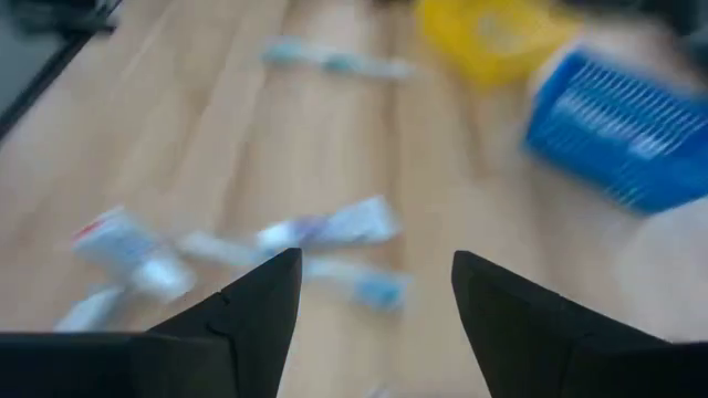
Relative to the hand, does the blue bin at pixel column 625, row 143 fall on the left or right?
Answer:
The blue bin at pixel column 625, row 143? right.
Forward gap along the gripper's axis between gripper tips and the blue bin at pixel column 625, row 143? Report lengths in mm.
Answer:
180 millimetres along the approach axis.
